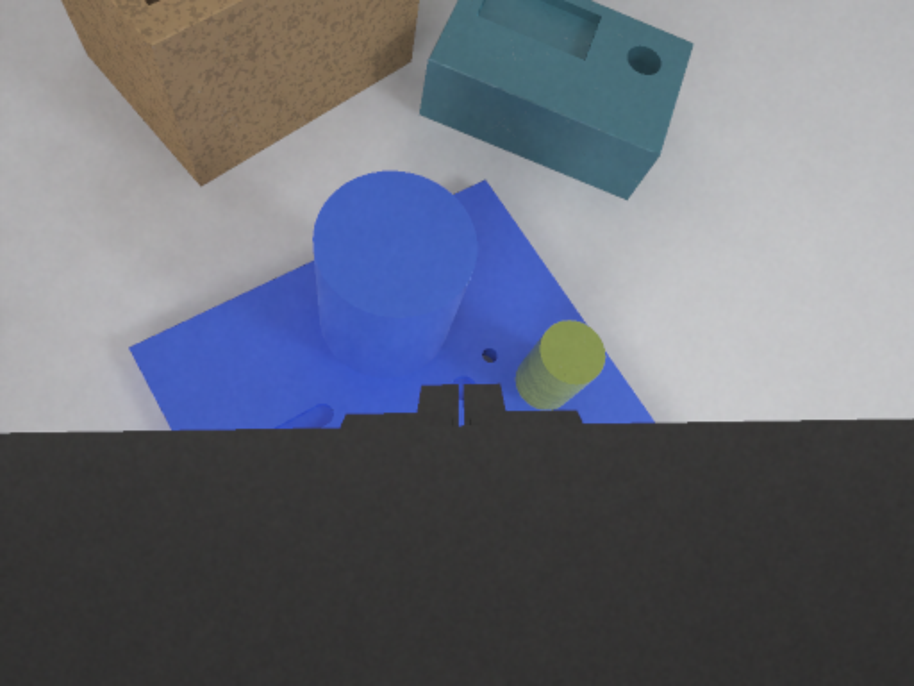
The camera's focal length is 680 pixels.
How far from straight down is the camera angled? 22°
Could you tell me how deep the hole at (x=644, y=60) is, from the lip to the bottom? 0.8cm
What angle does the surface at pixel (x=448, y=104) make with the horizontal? 90°
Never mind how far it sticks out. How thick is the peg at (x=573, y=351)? 2.2cm
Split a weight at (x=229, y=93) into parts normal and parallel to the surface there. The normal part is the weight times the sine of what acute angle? 0°
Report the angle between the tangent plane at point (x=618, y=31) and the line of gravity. 90°
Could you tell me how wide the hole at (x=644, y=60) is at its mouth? 1.5cm
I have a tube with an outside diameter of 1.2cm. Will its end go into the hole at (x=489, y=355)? no
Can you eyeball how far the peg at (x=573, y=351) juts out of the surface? 3.4cm
